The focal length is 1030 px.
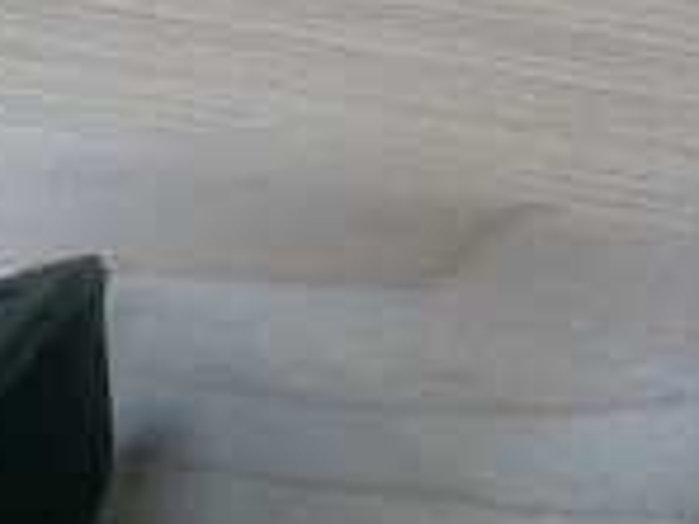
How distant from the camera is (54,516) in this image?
3.20 inches

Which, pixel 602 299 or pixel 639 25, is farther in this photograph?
pixel 639 25

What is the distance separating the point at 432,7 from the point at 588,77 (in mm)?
24

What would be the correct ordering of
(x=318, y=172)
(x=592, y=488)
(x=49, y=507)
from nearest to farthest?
(x=49, y=507) < (x=592, y=488) < (x=318, y=172)

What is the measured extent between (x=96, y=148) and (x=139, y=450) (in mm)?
41

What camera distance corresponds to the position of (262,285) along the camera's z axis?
0.12 m

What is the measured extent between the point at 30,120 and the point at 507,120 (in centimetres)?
6.2

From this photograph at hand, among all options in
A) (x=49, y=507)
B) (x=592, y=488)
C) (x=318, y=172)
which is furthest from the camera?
(x=318, y=172)

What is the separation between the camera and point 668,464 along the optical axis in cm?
11.0

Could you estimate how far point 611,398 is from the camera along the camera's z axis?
114 mm

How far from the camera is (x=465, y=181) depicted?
12.8cm

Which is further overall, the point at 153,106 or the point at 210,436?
the point at 153,106

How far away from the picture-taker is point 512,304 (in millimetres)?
120

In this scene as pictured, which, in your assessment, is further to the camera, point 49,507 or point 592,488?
point 592,488

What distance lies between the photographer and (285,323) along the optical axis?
0.390 feet

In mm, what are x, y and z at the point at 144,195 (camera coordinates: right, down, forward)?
(-25, -8, 128)

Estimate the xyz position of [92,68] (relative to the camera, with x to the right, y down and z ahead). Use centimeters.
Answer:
(-3.4, -2.6, 13.8)

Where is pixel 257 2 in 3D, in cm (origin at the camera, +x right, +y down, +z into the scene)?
(-1.3, -3.6, 14.4)

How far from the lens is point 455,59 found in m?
0.14

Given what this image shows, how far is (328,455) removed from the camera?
0.11m

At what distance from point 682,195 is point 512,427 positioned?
38mm

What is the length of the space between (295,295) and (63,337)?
0.133 ft

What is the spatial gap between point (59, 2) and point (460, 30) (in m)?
0.06
